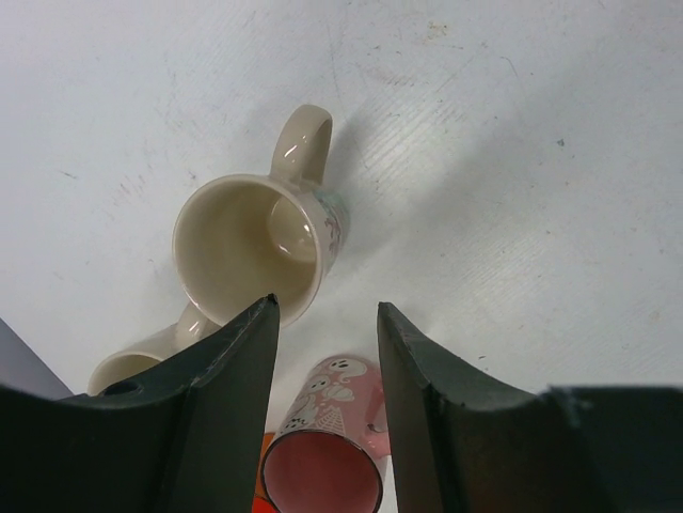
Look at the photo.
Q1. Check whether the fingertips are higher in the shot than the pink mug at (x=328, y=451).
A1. yes

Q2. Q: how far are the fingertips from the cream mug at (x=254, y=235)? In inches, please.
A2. around 7.8 inches

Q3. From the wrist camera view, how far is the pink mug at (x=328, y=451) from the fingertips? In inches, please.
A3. around 10.7 inches

